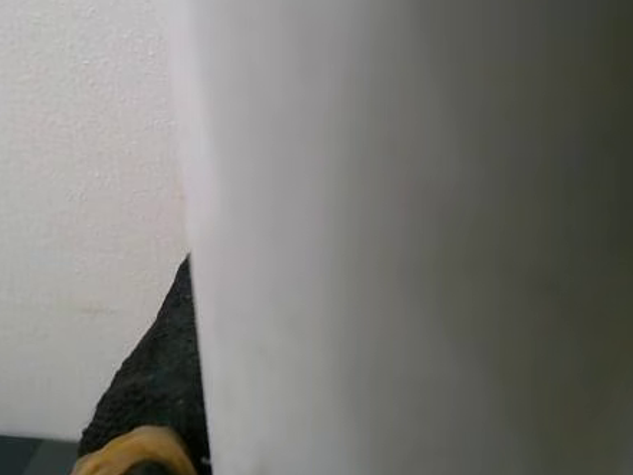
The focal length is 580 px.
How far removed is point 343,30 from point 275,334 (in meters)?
0.031

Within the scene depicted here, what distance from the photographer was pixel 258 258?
6.1cm

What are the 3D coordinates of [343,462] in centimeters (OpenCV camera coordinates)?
(0.3, 2.3, 6.0)

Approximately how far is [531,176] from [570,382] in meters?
0.023

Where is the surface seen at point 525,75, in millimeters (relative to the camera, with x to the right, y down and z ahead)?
(18, -14, 50)

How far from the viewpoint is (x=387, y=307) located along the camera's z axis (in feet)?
0.184

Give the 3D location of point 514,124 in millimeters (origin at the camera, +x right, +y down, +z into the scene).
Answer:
(17, -10, 51)

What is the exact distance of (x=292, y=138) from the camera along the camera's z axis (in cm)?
5.6

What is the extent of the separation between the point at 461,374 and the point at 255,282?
23 mm

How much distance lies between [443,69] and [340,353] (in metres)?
0.028

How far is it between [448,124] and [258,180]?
2.0cm

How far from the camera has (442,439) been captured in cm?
5.9

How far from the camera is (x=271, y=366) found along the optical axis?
0.062m

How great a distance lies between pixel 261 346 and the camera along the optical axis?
62mm

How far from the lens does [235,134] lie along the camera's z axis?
6.2cm

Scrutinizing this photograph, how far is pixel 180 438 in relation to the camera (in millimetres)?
67

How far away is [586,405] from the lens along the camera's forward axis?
62 mm
